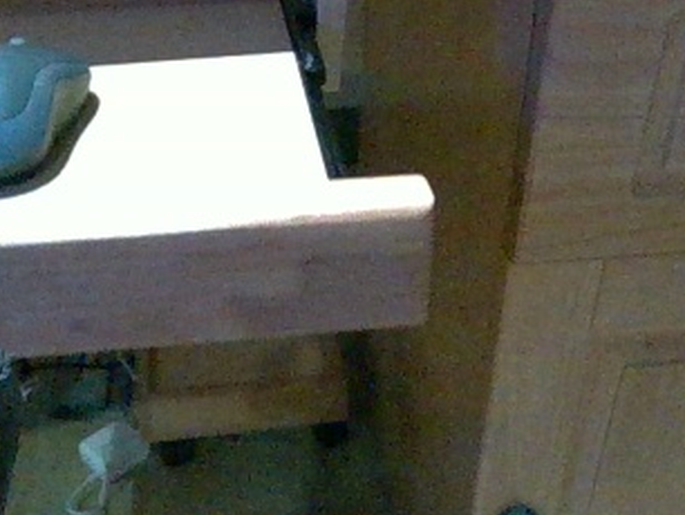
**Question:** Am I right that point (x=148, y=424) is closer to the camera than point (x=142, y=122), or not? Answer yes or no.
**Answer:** no

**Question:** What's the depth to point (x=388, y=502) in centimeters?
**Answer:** I'd say 99.4 cm.

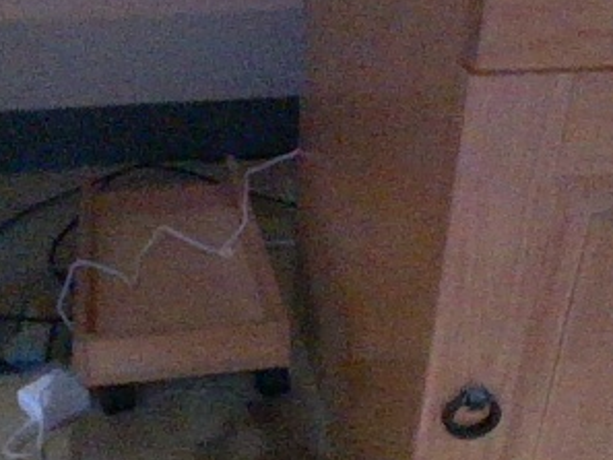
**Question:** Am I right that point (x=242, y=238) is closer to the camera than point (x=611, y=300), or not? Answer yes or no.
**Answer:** no

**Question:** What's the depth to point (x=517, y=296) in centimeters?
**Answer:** I'd say 52.6 cm.

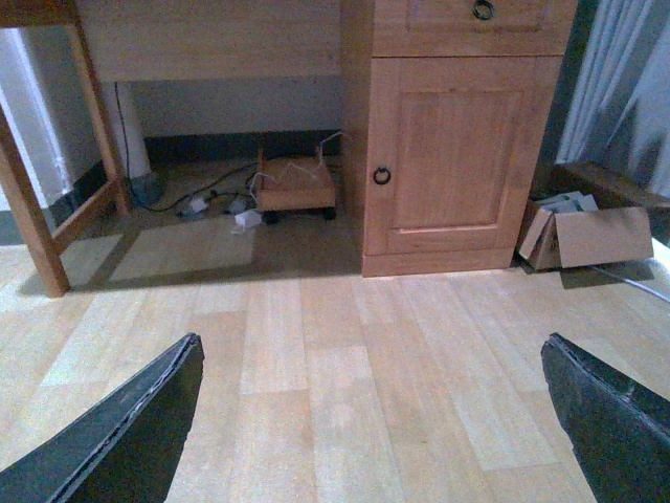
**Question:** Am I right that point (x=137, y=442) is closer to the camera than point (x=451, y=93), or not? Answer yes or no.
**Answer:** yes

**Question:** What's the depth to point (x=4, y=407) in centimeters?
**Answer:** I'd say 74.7 cm.

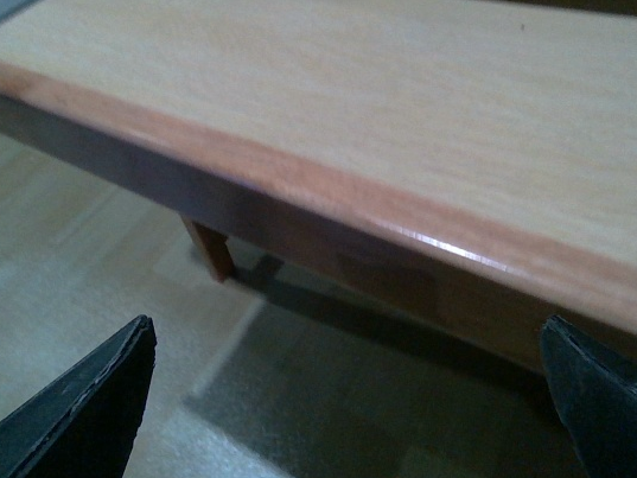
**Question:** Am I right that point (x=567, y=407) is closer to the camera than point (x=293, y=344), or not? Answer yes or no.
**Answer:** yes

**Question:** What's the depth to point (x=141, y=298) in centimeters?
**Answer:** I'd say 99.4 cm.

